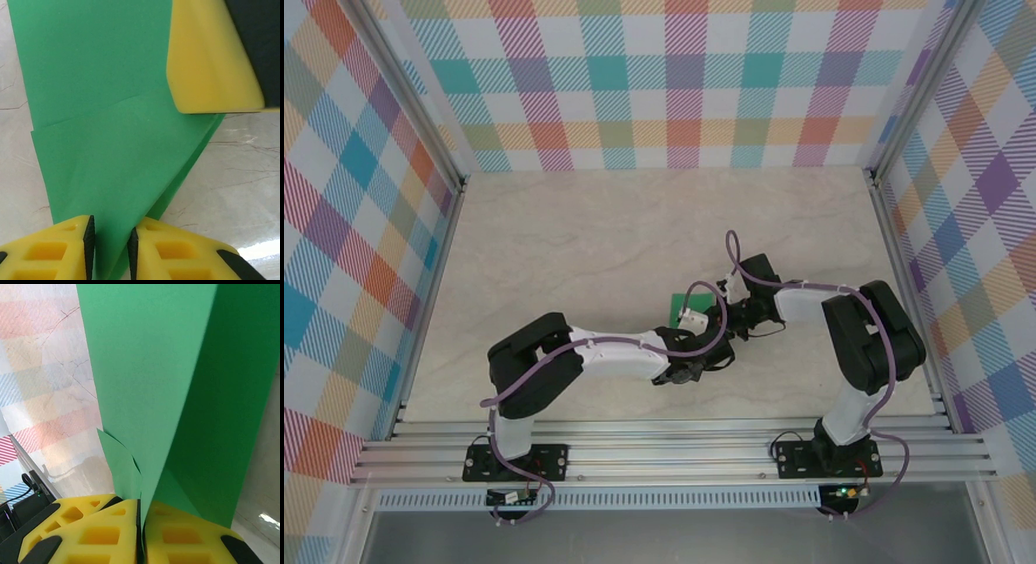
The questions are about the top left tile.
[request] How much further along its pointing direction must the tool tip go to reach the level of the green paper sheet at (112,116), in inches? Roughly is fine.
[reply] approximately 1 inch
